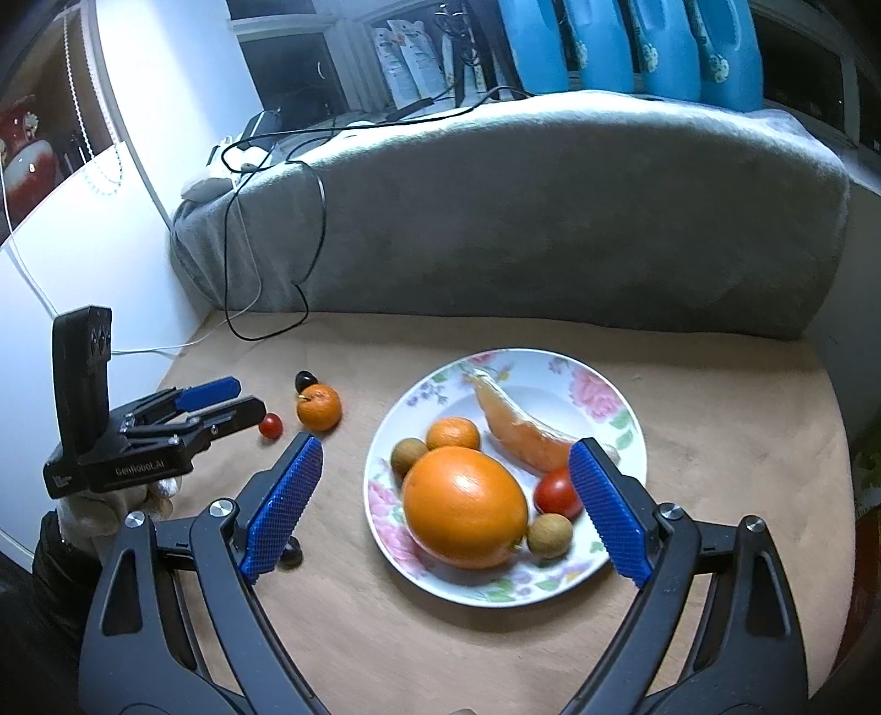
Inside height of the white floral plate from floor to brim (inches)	1.1
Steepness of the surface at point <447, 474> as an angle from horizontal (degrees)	13
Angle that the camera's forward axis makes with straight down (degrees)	46
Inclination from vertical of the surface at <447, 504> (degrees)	79
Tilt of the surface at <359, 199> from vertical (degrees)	0
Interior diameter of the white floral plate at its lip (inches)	6.7
